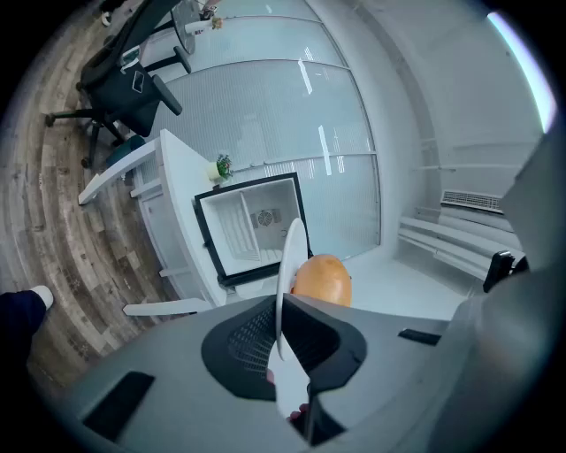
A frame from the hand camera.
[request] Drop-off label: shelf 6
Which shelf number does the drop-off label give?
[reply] Shelf 6
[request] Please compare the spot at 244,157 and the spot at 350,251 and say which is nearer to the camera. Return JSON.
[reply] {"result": "spot at 244,157"}
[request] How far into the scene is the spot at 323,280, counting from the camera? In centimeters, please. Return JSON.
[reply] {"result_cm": 12.4}
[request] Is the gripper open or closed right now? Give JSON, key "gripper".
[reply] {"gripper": "closed"}
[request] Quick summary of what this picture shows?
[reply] A fisheye wrist view of a gripper holding a thin white object, with a rounded orange object behind it, an open white box with a black rim on a white table, and an office chair on a wood-look floor.
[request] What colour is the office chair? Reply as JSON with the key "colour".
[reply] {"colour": "black"}
